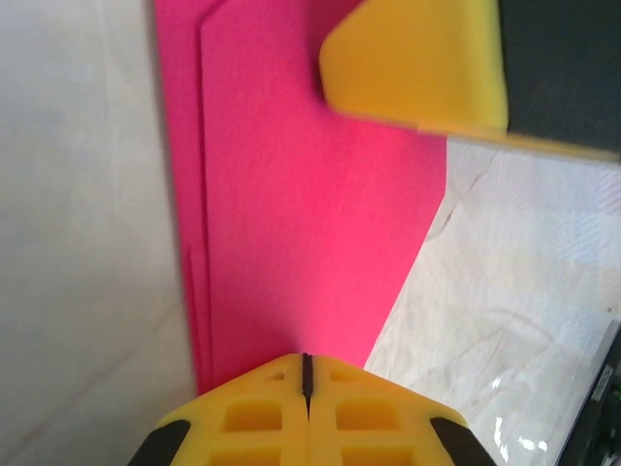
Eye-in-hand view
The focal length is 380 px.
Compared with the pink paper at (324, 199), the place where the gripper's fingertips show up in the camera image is lower.
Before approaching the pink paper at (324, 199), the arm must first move 0.4 cm right and 3.9 cm up.
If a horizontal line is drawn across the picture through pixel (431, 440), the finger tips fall above it.
